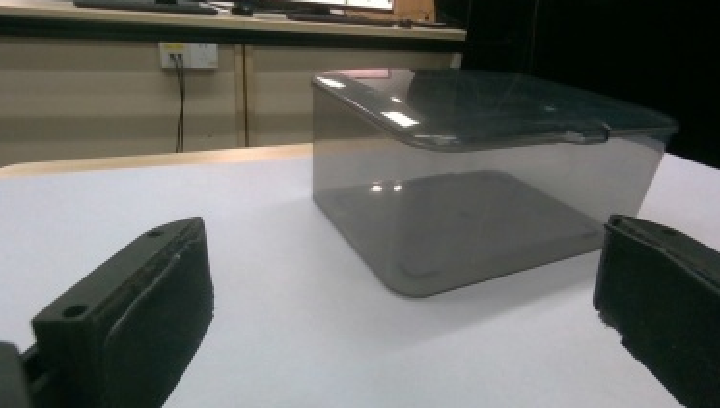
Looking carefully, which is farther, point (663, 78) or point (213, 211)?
point (663, 78)

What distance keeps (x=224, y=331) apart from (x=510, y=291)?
175mm

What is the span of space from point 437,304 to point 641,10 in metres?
1.320

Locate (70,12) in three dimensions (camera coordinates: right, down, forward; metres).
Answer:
(-0.752, -0.496, 1.087)

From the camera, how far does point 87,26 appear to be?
1118 millimetres

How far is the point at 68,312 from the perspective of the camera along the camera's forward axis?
58mm

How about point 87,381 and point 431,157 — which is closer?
point 87,381

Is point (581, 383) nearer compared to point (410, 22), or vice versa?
point (581, 383)

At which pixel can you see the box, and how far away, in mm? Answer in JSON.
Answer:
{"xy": [479, 176], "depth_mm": 230}

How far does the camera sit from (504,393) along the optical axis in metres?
0.197

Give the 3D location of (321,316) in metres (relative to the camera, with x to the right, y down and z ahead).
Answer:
(-0.022, 0.063, 0.234)

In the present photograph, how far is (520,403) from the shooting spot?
193mm

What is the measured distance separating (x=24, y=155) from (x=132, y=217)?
1.265m

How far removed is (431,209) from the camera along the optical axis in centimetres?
22.6

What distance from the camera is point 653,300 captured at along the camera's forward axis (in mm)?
77

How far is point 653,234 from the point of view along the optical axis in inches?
3.18

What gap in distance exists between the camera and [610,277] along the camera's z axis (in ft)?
0.292

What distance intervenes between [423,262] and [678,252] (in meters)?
0.171
